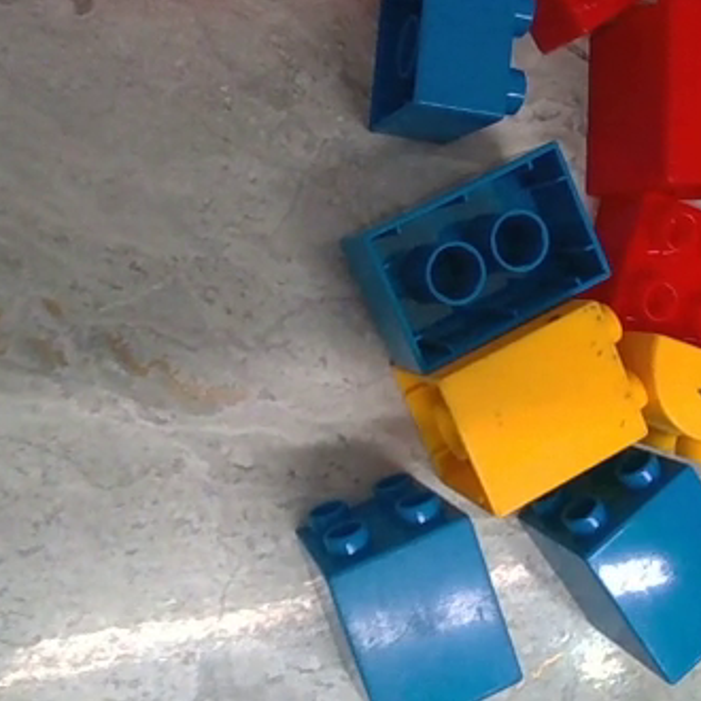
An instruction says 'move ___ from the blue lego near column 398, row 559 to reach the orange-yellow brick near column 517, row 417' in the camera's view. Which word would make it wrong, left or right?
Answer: Left.
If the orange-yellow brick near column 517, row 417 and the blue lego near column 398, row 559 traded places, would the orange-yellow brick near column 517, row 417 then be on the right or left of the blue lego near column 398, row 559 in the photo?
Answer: Left.
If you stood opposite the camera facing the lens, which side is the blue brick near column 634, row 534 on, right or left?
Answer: Left.
